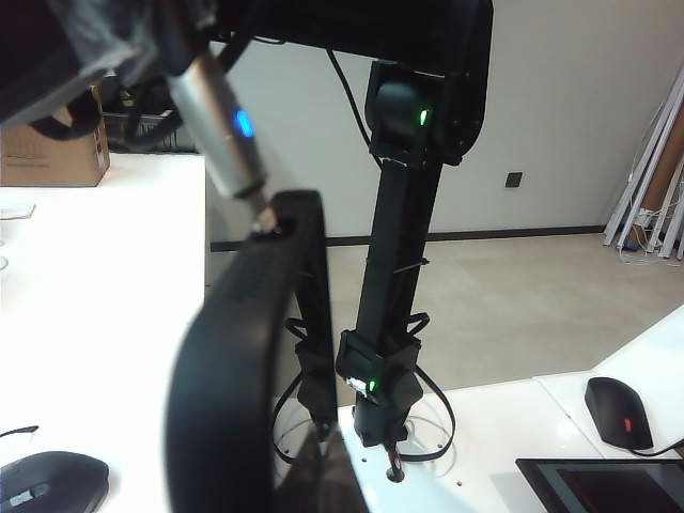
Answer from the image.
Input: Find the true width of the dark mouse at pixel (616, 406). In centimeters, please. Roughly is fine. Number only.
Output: 6
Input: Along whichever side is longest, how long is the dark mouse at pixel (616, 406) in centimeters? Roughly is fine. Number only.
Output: 10
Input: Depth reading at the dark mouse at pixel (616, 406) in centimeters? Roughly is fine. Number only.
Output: 61
